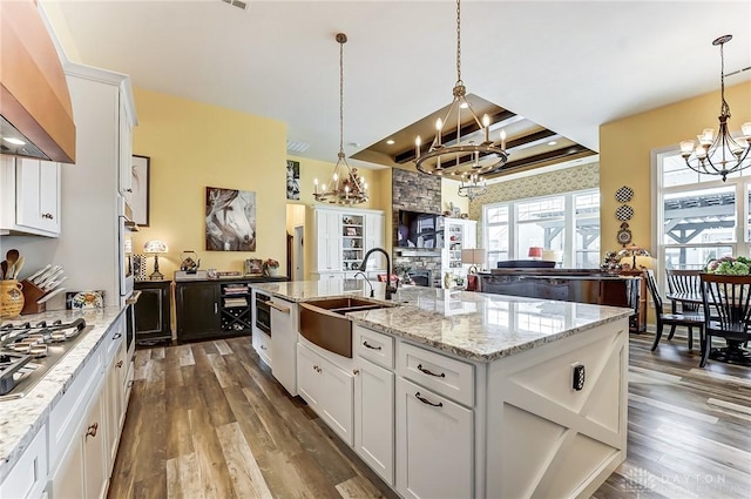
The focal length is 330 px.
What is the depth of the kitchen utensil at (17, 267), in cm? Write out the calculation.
Edge pixels: (22, 256), (10, 279)
True size ≈ 14.7 cm
Size in pixels = √((22 - 10)² + (279 - 256)²) = 26 px
Depth = focal length × true size / size in pixels = 330 × 14.7 / 26 = 186.6 cm
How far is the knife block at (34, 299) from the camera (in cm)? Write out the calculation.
Edge pixels: (25, 279), (26, 315)
True size ≈ 20.9 cm
Size in pixels = √((26 - 25)² + (315 - 279)²) = 36 px
Depth = focal length × true size / size in pixels = 330 × 20.9 / 36 = 191.6 cm
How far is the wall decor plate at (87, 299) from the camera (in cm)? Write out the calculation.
Edge pixels: (65, 300), (104, 299)
True size ≈ 24.6 cm
Size in pixels = √((104 - 65)² + (300 - 299)²) = 39 px
Depth = focal length × true size / size in pixels = 330 × 24.6 / 39 = 208.2 cm
